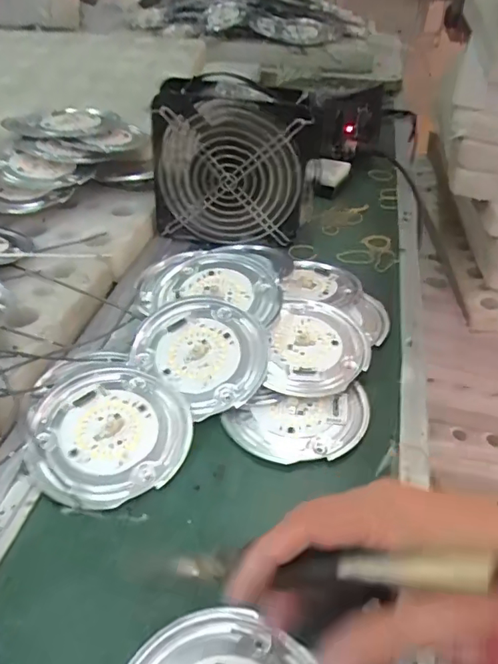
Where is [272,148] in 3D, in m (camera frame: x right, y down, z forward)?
(0.022, -0.174, 0.493)

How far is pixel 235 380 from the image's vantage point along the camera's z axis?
1.265 feet

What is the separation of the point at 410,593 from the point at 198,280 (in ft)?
0.979

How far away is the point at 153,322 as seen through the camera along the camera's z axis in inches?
16.37

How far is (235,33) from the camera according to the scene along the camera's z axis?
1127mm

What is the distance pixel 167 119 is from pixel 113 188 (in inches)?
5.26

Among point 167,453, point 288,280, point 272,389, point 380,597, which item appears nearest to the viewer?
point 380,597

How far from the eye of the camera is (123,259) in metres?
0.509

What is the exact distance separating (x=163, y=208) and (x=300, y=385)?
0.262m

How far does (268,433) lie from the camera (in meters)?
0.364

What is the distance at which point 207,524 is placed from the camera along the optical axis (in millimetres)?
317

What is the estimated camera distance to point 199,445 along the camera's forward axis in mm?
356

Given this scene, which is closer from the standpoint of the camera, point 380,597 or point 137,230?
point 380,597

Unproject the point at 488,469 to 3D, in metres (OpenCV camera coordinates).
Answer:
(0.448, 0.257, 0.974)

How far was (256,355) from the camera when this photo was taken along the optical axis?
15.70 inches

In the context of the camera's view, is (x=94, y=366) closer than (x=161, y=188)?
Yes

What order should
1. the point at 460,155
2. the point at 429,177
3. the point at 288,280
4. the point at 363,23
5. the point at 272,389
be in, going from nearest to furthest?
the point at 272,389, the point at 288,280, the point at 460,155, the point at 429,177, the point at 363,23

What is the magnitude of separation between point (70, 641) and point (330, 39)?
1232mm

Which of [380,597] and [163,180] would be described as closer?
[380,597]

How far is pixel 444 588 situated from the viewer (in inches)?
8.48

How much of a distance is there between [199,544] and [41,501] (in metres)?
0.101

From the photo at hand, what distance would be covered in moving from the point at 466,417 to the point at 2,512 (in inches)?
33.86

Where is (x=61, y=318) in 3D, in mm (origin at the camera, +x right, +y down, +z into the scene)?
(-151, -11, 419)
